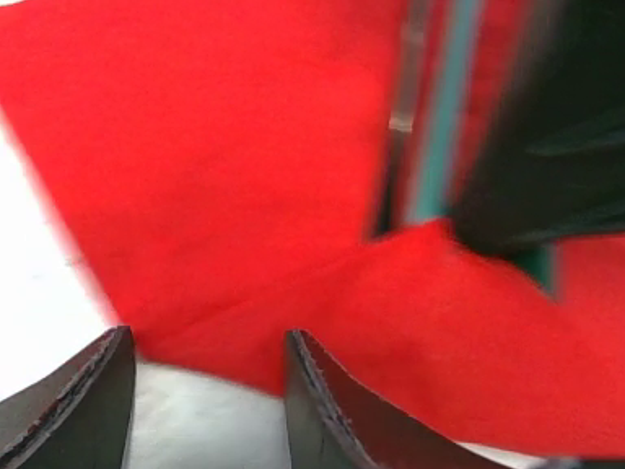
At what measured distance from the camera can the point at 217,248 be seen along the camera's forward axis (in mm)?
163

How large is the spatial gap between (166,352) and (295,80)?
8.5cm

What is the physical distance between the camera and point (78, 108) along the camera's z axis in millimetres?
167

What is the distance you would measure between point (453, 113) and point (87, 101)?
0.334 feet

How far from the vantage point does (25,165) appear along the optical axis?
0.522 ft

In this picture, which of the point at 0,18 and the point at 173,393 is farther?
the point at 0,18

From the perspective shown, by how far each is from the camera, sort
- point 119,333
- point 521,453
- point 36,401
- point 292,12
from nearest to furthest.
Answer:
point 36,401 → point 119,333 → point 521,453 → point 292,12

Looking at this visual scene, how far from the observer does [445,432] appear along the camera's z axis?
0.515ft

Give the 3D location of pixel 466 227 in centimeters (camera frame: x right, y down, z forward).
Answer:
(3.8, -0.2, 16.5)

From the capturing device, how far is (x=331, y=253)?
16.9 centimetres

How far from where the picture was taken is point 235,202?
0.17 meters

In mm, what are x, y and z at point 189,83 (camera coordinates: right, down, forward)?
(-34, -42, 177)

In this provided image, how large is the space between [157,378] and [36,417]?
64mm

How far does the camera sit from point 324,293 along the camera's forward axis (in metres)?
0.16

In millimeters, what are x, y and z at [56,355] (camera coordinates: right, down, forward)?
(-61, 29, 145)

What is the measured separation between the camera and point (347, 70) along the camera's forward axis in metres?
0.19

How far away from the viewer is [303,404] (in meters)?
0.11

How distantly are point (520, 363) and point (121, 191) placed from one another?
109 millimetres

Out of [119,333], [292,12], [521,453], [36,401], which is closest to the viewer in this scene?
[36,401]

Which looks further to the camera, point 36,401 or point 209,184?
point 209,184

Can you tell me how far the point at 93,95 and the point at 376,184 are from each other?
0.264 ft

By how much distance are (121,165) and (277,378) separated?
0.07 meters

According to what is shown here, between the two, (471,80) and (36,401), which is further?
(471,80)
